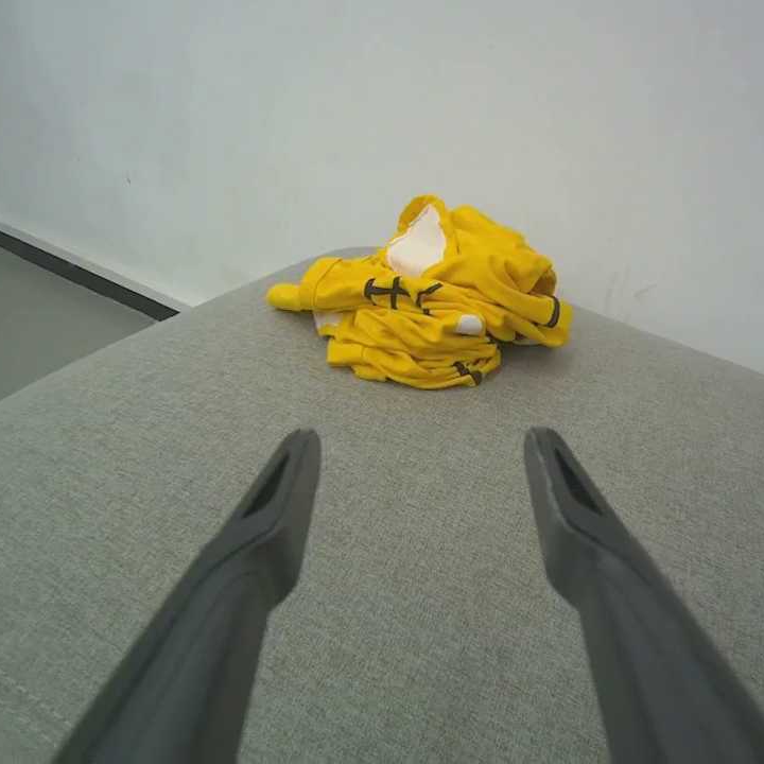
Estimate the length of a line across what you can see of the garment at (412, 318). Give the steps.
Actual size ≈ 14.7 cm
Edge pixels: (335, 366), (529, 246)
Size in pixels = √((529 − 335)² + (366 − 246)²) = 228 px
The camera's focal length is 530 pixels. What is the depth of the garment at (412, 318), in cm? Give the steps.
Depth = focal length × actual size ÷ size in pixels = 530 × 14.7 ÷ 228 = 34.2 cm
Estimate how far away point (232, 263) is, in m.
0.92
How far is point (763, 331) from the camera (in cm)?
60.1
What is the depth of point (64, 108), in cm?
93.5
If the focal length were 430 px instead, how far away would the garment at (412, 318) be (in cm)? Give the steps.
Depth = focal length × actual size ÷ size in pixels = 430 × 14.7 ÷ 228 = 27.7 cm
